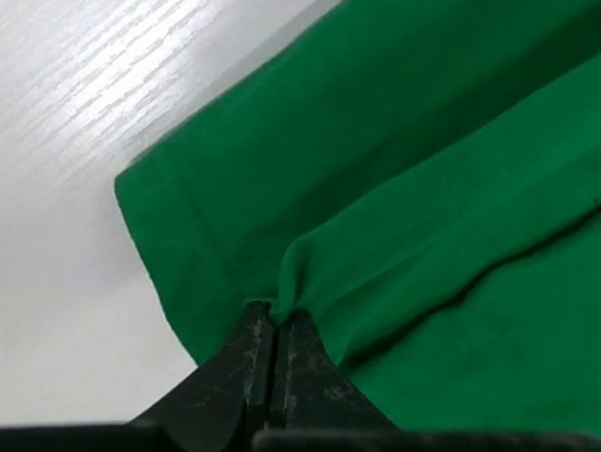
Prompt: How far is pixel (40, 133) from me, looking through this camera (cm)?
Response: 20.4

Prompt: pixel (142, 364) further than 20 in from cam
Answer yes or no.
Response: No.

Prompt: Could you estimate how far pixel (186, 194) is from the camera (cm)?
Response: 21.1

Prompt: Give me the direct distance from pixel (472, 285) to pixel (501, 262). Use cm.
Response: 1.3

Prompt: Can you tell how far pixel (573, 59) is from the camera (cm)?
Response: 20.0

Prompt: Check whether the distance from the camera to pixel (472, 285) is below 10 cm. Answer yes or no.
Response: No.

